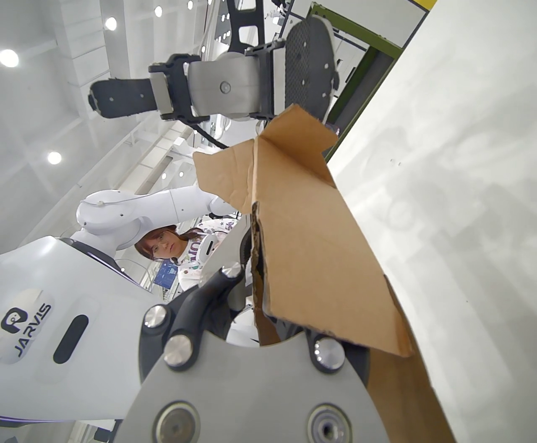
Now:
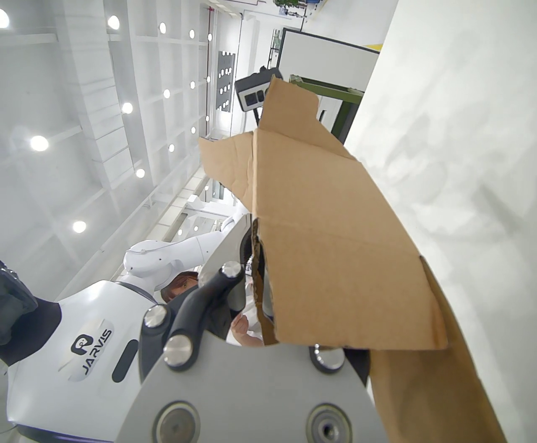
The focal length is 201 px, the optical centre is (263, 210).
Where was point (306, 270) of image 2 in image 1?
moved
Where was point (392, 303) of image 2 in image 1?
moved
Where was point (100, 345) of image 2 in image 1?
[37, 322]
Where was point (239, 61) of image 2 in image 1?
out of view
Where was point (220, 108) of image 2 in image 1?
[220, 39]
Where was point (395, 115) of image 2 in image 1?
[467, 71]
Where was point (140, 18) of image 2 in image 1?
out of view
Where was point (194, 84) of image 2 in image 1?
[191, 5]
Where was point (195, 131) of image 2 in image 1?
hidden
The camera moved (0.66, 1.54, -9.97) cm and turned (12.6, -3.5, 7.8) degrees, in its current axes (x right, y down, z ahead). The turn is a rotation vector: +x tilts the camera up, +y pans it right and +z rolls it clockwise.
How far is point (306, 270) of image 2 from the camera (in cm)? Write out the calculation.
Same point in image 1: it moved, so can't triangulate
Depth by eye ≈ 7.3 cm
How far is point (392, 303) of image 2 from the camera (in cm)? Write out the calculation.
Same point in image 1: it moved, so can't triangulate
Depth by eye ≈ 7.2 cm
